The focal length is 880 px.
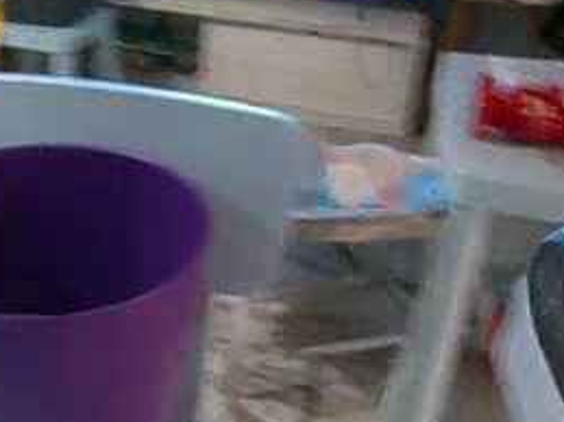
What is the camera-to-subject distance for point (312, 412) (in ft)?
4.56

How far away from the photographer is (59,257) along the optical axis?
86.1 centimetres

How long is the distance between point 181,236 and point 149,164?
0.246ft

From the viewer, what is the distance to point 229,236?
0.87 meters

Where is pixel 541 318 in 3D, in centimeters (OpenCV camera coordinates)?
(3.0, 1.3, 10.8)

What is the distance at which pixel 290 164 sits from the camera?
2.777 feet

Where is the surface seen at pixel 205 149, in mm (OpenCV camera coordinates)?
(-76, -61, 851)

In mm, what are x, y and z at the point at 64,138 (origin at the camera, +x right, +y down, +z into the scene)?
(-218, -73, 861)

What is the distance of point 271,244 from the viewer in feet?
2.83

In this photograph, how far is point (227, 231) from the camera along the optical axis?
86.7cm

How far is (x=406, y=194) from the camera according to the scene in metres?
1.48

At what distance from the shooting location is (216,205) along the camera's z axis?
863 mm

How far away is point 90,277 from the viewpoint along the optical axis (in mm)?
869
